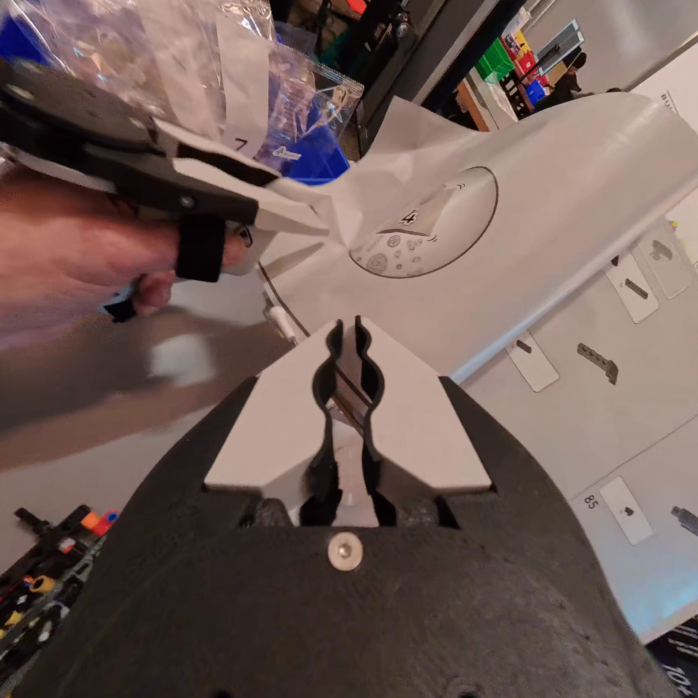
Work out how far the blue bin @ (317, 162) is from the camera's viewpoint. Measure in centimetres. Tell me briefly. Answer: The blue bin @ (317, 162) lies at roughly 33.9 centimetres from the camera.
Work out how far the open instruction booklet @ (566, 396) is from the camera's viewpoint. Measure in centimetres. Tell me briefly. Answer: The open instruction booklet @ (566, 396) lies at roughly 17.6 centimetres from the camera.
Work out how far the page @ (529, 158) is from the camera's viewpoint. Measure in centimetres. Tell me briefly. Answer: The page @ (529, 158) lies at roughly 15.6 centimetres from the camera.
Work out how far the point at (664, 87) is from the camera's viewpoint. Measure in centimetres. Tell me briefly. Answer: The point at (664, 87) lies at roughly 17.0 centimetres from the camera.
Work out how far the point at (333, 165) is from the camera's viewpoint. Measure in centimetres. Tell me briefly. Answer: The point at (333, 165) lies at roughly 38.0 centimetres from the camera.
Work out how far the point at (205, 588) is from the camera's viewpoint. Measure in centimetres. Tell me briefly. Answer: The point at (205, 588) lies at roughly 4.5 centimetres from the camera.
